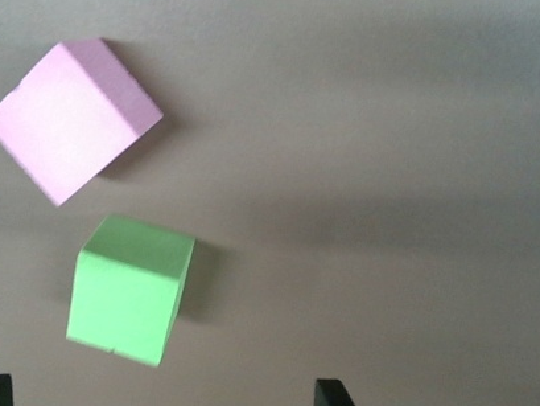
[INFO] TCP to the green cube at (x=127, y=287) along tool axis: 126 mm
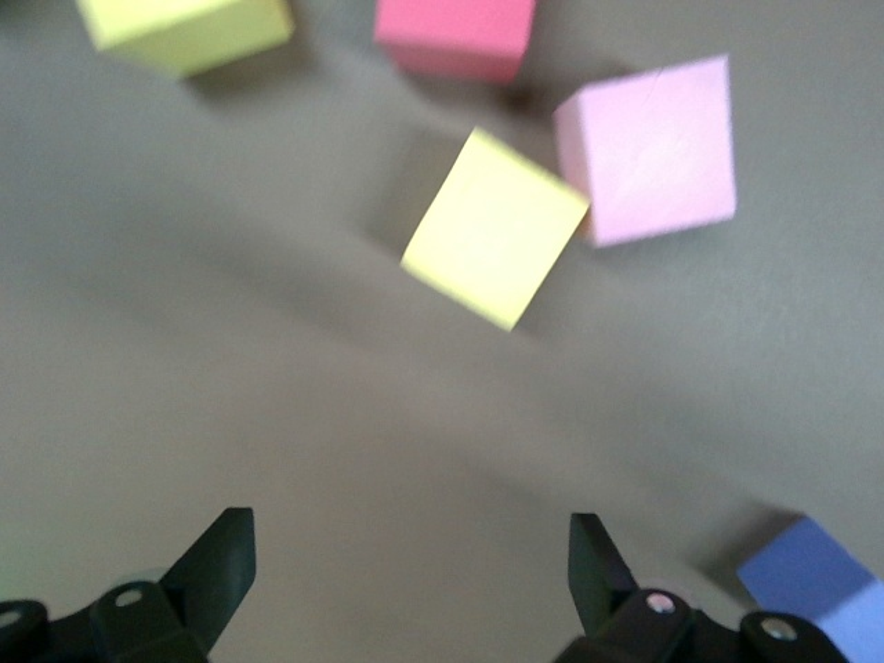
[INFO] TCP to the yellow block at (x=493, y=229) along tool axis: 72 mm
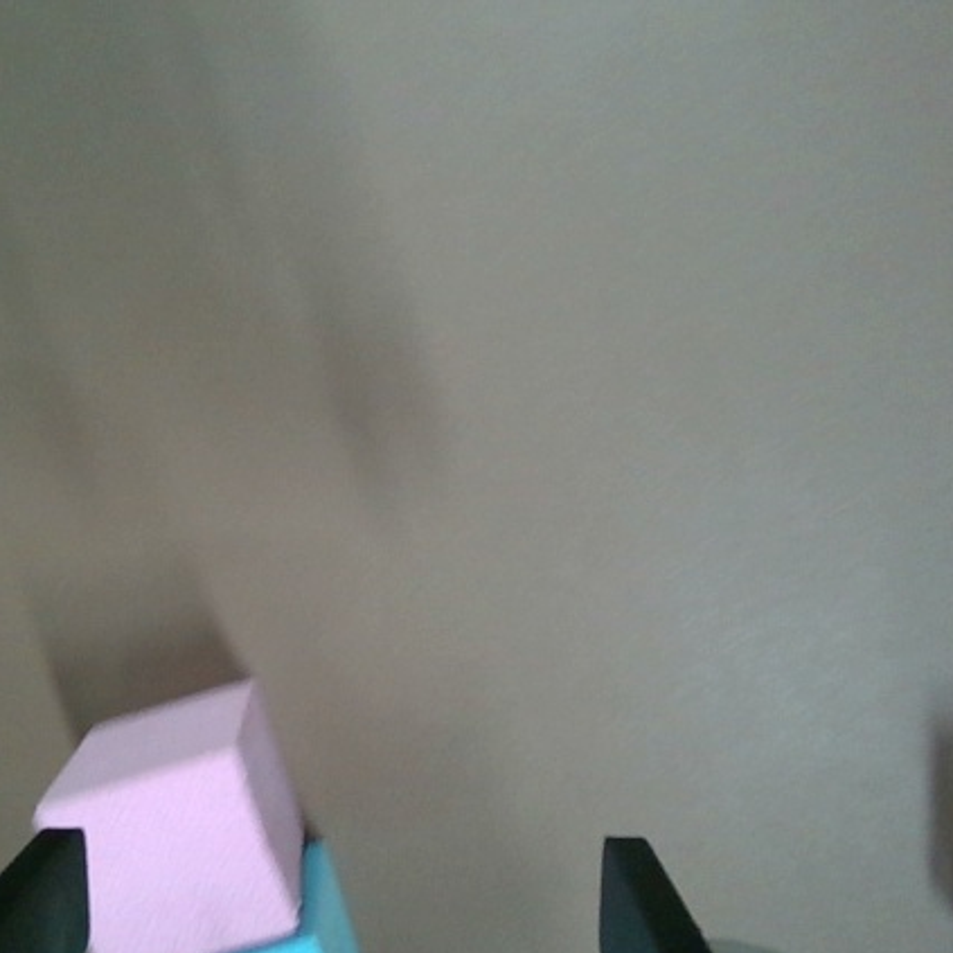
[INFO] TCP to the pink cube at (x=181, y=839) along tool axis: 80 mm
